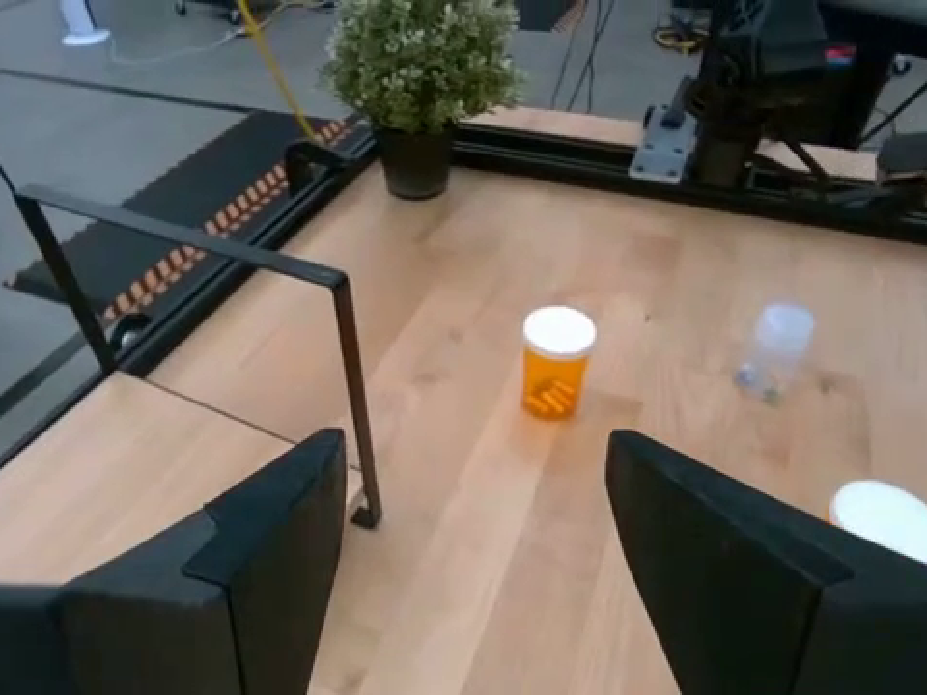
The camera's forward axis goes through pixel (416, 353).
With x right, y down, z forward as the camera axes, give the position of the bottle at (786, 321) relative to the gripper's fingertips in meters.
(0.228, -0.040, 0.289)
